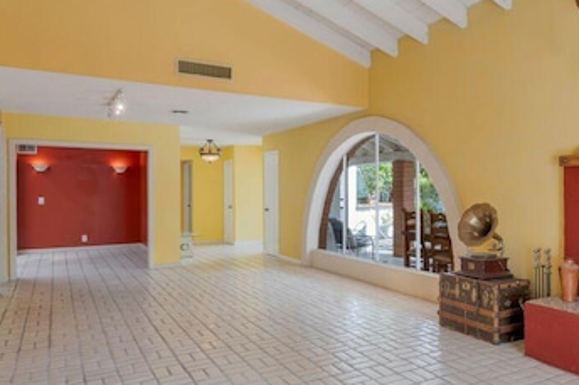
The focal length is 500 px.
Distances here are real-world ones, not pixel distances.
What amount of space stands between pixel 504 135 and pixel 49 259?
30.0 ft

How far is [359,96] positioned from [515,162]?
2.82 metres

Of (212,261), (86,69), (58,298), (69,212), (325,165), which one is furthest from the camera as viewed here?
(69,212)

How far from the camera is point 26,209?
38.4ft

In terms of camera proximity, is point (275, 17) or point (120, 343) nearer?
point (120, 343)

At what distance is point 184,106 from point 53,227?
6481mm

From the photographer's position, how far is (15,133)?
27.0ft

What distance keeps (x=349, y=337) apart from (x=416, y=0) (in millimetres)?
3633

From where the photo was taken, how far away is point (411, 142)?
5911mm

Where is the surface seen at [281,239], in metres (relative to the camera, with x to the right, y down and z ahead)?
(-0.09, 0.93, 9.78)

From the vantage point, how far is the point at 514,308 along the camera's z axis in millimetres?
4047

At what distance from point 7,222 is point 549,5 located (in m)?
7.81

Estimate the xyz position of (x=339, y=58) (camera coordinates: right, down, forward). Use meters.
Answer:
(0.69, -1.77, 6.67)

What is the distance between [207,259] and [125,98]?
4285 mm

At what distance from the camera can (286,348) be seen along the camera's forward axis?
4181mm

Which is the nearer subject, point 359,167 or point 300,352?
point 300,352

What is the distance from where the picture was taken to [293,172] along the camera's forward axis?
359 inches

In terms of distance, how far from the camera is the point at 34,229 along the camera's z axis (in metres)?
11.8

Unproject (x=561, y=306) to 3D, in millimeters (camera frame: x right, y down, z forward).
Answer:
(2042, 860, 3434)

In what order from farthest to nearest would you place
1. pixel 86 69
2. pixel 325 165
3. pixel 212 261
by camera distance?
1. pixel 212 261
2. pixel 325 165
3. pixel 86 69

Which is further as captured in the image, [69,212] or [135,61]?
[69,212]

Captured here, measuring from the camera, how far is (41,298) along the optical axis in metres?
6.69

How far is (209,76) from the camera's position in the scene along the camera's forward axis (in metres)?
5.87
